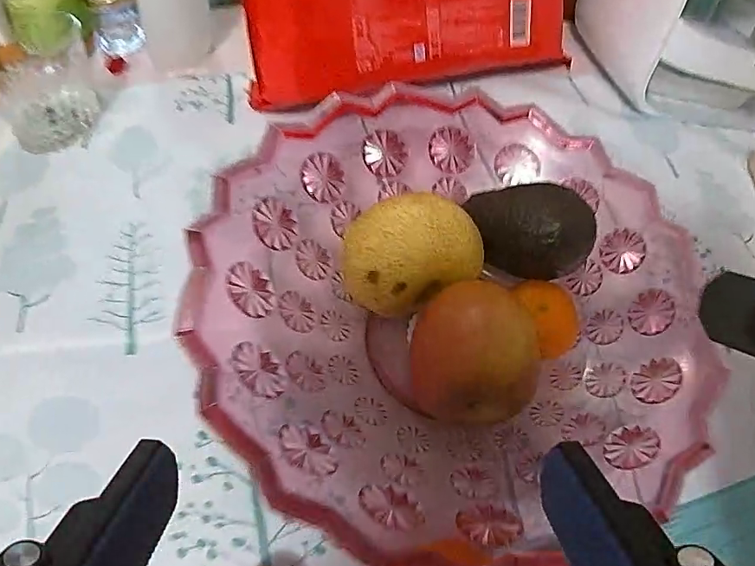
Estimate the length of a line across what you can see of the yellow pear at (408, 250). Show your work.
True span ≈ 7.3 cm
Edge pixels: (343, 288), (469, 216)
Apparent span = sqrt((469 - 343)^2 + (288 - 216)^2) = 145 px
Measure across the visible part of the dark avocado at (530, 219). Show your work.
True span ≈ 5.3 cm
Edge pixels: (523, 184), (543, 280)
Apparent span = sqrt((543 - 523)^2 + (280 - 184)^2) = 98 px
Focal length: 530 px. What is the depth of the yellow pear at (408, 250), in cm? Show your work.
Depth = focal length * true span / apparent span = 530 * 7.3 / 145 = 26.7 cm
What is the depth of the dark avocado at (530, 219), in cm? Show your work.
Depth = focal length * true span / apparent span = 530 * 5.3 / 98 = 28.7 cm
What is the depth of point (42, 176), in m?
0.343
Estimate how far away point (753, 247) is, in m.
0.361
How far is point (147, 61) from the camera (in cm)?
41.9
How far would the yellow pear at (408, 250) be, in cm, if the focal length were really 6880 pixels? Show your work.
Depth = focal length * true span / apparent span = 6880 * 7.3 / 145 = 346.4 cm
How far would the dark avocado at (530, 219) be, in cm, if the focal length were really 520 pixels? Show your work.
Depth = focal length * true span / apparent span = 520 * 5.3 / 98 = 28.1 cm
